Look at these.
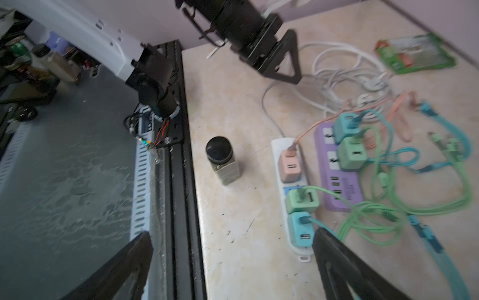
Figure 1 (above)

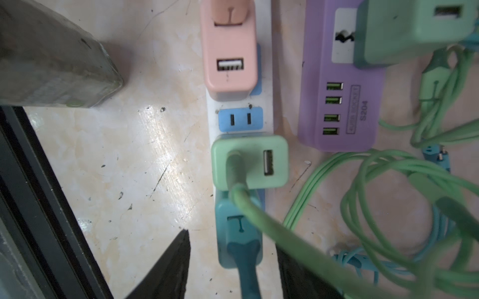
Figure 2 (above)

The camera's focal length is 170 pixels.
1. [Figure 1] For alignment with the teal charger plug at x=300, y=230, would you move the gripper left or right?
right
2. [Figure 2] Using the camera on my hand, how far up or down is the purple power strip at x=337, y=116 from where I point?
46 mm up
